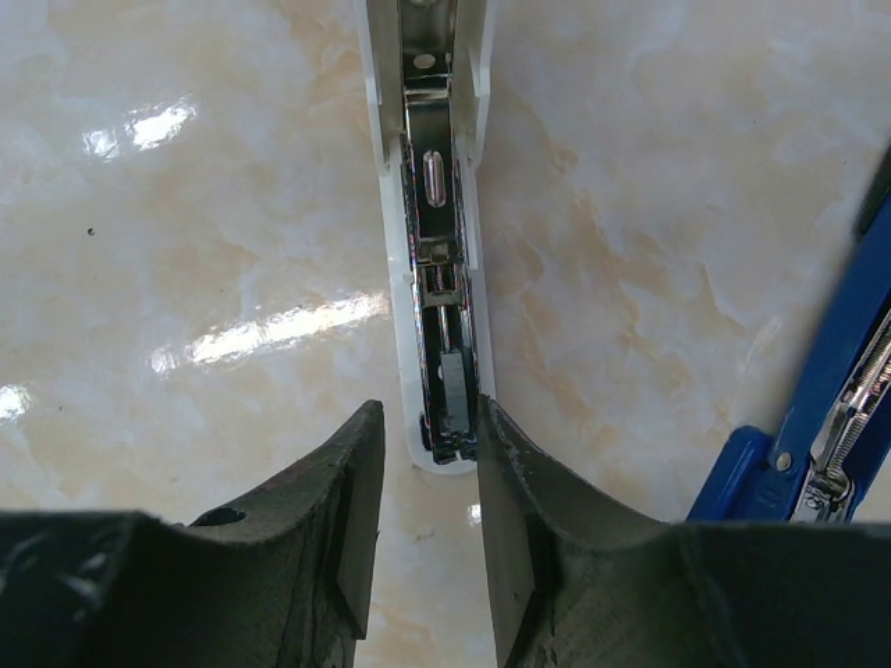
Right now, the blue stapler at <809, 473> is 11.2cm from the gripper tips.
